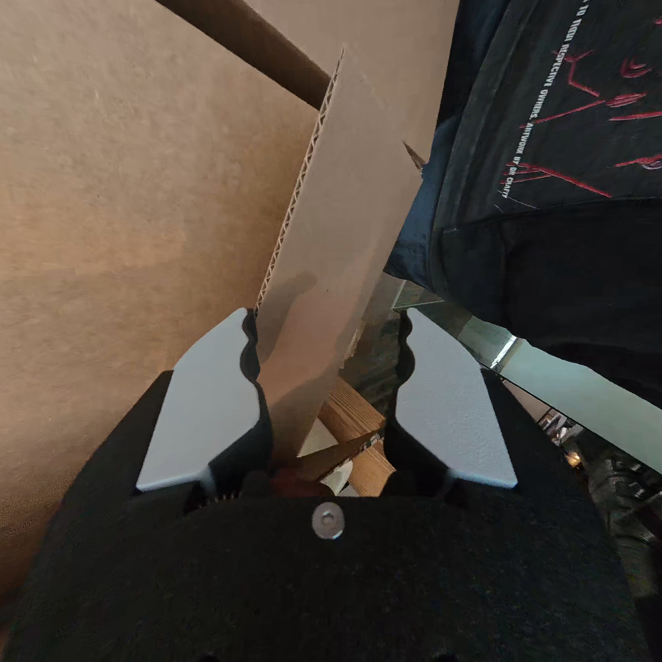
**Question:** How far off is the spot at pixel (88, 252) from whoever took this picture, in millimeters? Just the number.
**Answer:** 133

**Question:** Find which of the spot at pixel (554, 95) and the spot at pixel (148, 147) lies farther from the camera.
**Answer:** spot at pixel (554, 95)

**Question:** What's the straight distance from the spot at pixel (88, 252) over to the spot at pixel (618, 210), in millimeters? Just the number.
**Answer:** 332

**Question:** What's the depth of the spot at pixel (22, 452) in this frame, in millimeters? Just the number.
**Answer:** 161

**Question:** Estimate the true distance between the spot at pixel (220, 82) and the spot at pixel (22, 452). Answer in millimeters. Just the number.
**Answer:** 229

